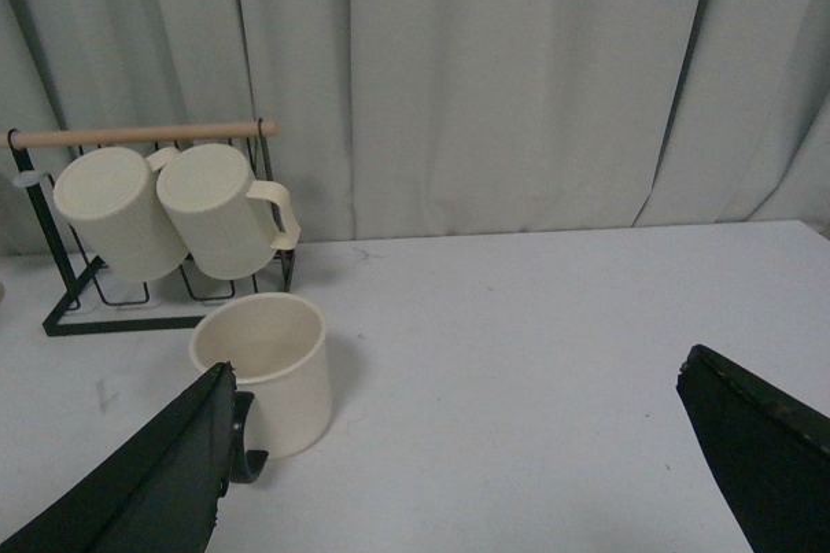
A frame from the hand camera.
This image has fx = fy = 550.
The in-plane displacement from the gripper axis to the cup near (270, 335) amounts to 4 inches left and 8 inches down.
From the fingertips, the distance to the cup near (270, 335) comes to 14 inches.
